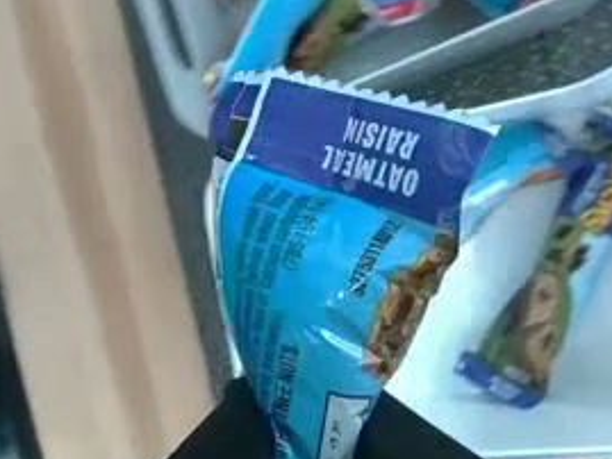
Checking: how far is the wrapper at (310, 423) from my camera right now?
~9 cm
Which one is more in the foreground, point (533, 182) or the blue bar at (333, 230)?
the blue bar at (333, 230)
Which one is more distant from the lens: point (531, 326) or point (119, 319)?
point (119, 319)
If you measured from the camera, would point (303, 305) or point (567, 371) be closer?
point (303, 305)
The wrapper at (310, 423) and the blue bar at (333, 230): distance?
~2 cm
